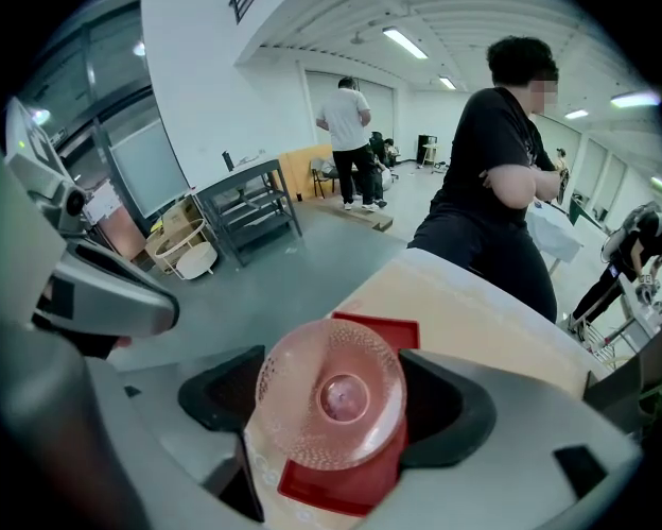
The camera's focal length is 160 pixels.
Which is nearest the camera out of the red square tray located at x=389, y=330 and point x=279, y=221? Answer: Going with the red square tray located at x=389, y=330.
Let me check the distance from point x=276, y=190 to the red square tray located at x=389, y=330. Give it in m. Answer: Somewhere around 1.634 m.
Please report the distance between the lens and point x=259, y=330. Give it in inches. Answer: 36.3 in from the camera.
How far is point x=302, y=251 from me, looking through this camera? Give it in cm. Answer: That's 144.8 cm.
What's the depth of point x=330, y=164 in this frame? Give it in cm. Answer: About 241.1 cm from the camera.
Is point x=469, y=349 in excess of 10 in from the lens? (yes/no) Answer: no
